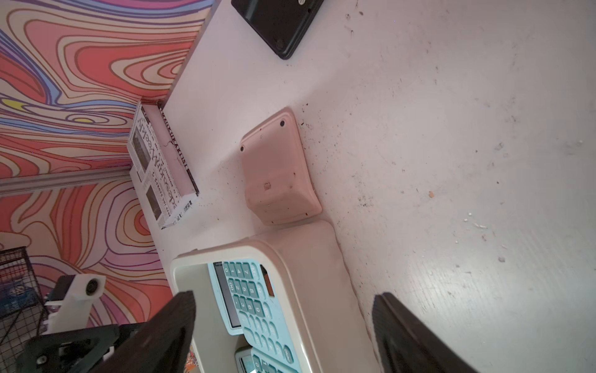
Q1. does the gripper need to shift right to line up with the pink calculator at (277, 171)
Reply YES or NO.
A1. NO

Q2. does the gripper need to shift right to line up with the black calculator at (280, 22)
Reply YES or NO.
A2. NO

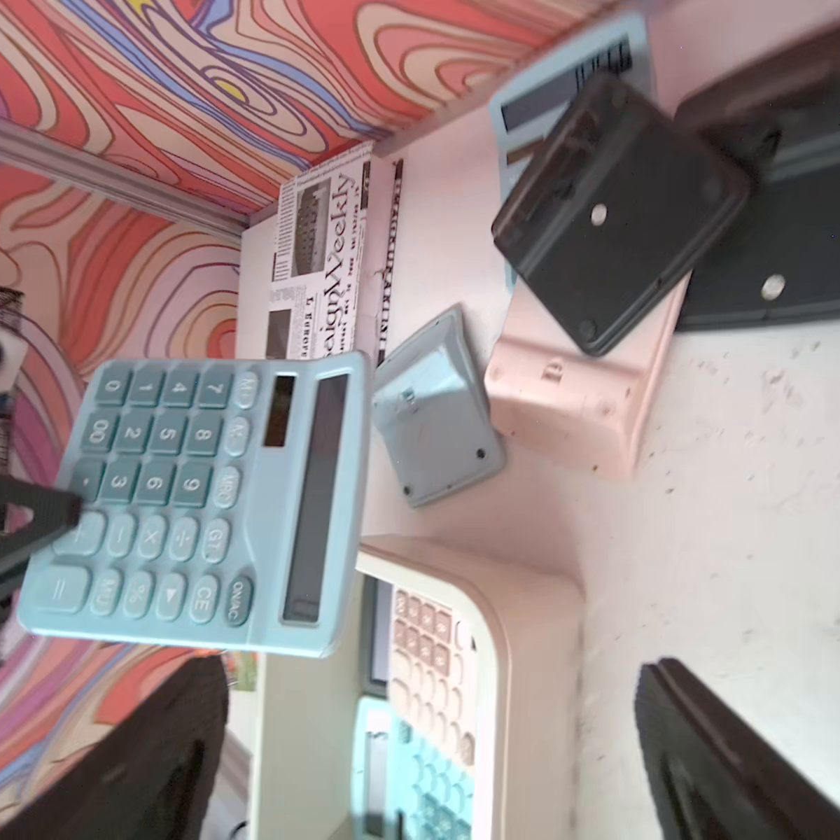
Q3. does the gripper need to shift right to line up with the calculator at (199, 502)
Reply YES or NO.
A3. NO

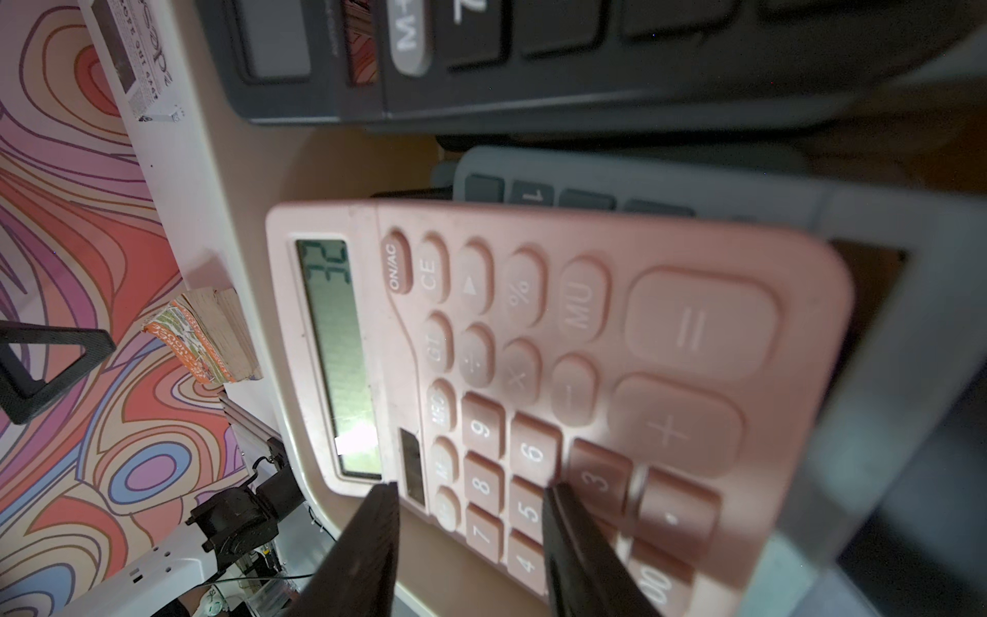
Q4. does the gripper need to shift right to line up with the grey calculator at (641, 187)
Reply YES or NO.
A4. YES

